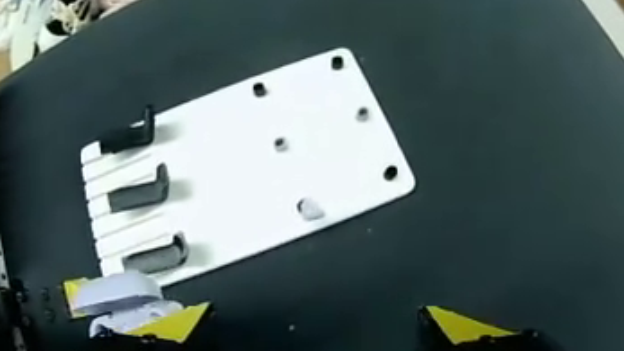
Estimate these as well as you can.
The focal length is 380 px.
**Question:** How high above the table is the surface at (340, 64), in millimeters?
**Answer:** about 16 mm

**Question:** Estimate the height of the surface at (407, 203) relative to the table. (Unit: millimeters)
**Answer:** about 0 mm

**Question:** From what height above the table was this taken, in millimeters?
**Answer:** about 327 mm

